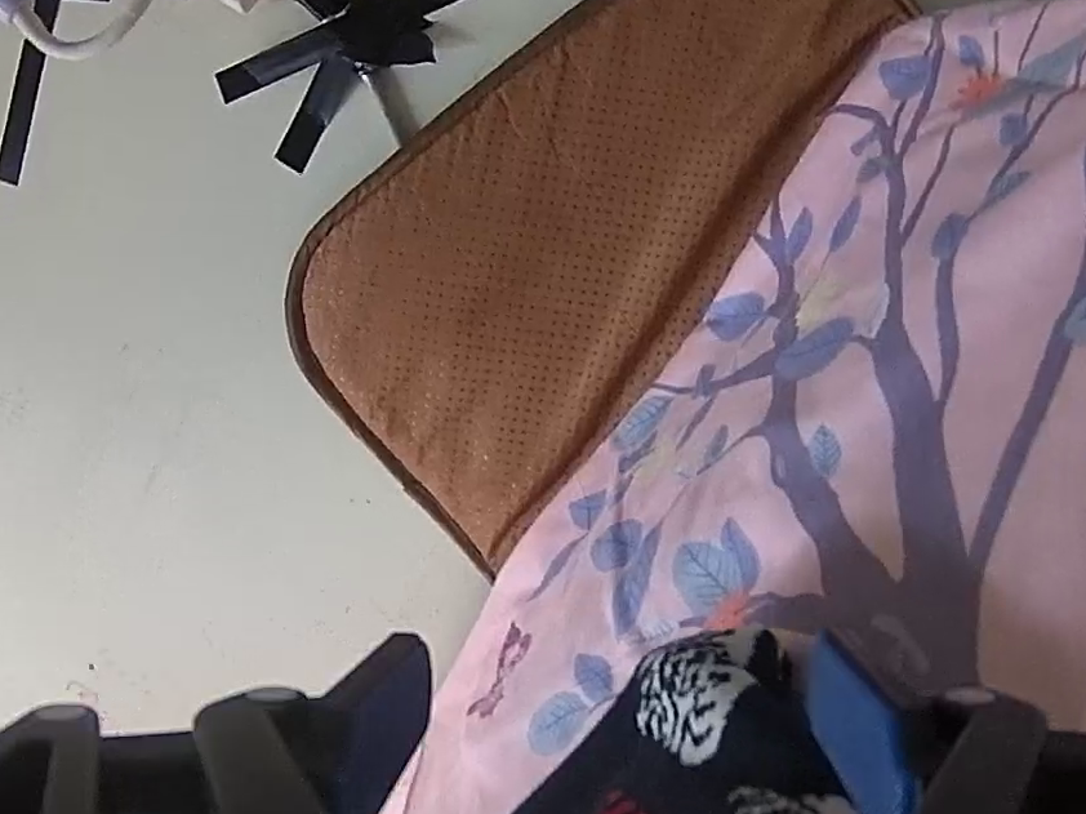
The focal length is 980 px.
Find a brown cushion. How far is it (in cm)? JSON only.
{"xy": [516, 274], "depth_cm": 43.3}
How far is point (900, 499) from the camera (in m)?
0.217
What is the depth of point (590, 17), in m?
0.402
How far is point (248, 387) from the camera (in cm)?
48.6
